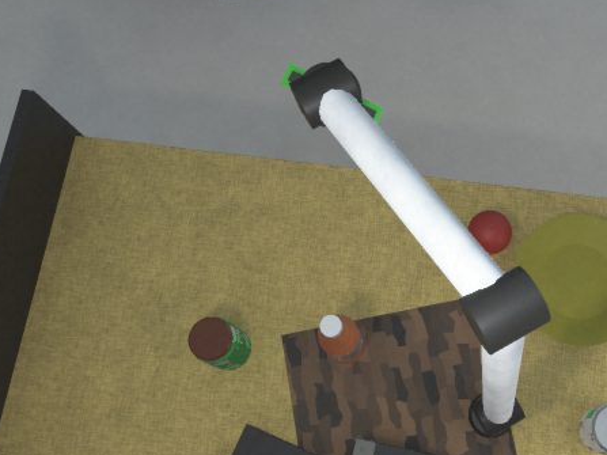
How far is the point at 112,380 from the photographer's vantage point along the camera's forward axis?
1406 mm

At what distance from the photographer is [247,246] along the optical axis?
1.43 m

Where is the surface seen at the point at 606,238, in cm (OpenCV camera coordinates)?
(50.6, 1.9, 133.0)

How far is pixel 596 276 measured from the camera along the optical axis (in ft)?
4.35

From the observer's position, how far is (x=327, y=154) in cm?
226.5

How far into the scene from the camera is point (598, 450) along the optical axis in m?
1.20

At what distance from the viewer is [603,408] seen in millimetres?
1175

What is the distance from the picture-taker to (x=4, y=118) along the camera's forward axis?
242.8cm

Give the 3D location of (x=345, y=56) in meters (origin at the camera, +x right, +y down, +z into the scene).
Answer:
(0.119, -0.487, 2.333)

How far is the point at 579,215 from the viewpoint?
133.5cm

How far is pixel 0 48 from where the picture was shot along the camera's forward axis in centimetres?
248.9

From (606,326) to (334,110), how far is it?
0.72m

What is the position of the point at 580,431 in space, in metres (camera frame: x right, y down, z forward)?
(0.434, 0.321, 1.261)
